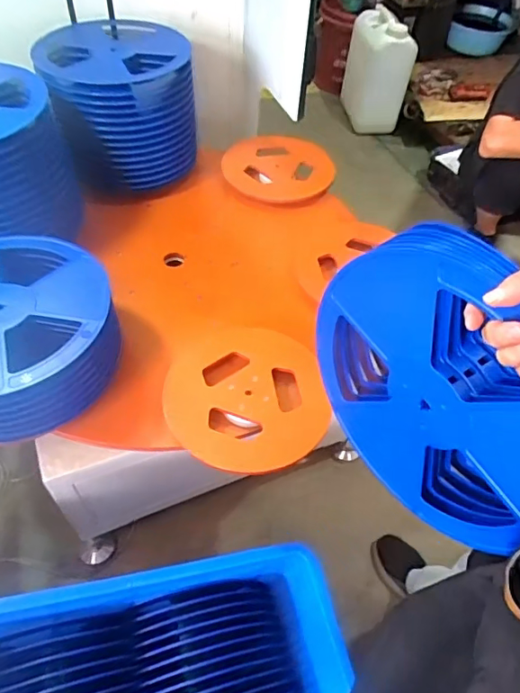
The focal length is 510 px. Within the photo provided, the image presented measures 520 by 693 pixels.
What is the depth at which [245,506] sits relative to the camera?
1.200m

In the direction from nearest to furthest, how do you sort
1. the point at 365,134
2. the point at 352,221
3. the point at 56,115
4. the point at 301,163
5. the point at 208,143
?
the point at 56,115
the point at 352,221
the point at 301,163
the point at 208,143
the point at 365,134

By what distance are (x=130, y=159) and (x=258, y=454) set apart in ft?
2.360

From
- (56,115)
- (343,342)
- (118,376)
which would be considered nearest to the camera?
(343,342)

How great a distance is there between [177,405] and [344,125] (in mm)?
2085

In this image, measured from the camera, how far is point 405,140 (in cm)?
232.4

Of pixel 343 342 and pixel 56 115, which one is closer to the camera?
pixel 343 342

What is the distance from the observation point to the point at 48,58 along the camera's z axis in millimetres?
1024

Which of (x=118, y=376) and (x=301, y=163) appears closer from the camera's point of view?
(x=118, y=376)

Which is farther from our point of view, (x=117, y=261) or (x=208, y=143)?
(x=208, y=143)

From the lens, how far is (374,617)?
115.2 cm

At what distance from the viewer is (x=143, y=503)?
1.090 metres

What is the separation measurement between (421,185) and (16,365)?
6.545ft

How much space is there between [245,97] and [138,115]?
0.566 metres

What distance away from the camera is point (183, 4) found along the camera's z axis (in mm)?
1323

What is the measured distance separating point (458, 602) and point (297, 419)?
33.0 cm

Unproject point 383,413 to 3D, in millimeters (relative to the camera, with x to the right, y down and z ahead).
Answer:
(141, 76, 582)

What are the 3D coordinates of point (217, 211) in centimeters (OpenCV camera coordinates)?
(-9.8, -31.0, 117.7)

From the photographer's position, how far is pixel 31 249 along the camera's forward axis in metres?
0.852

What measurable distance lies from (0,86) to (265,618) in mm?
1045

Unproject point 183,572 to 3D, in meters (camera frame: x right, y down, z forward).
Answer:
(-0.114, 0.340, 0.769)

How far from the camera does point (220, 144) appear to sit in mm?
1634

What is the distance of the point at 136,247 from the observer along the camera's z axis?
1.110 metres
